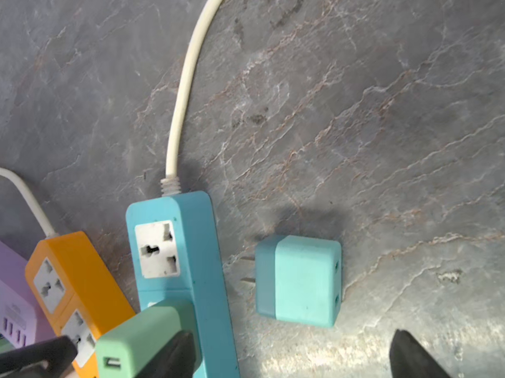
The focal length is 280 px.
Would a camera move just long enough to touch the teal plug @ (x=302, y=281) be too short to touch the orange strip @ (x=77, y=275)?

yes

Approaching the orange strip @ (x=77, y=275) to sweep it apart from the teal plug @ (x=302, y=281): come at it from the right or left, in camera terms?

right

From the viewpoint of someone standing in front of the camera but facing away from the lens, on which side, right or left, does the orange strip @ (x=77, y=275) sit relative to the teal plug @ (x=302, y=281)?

left

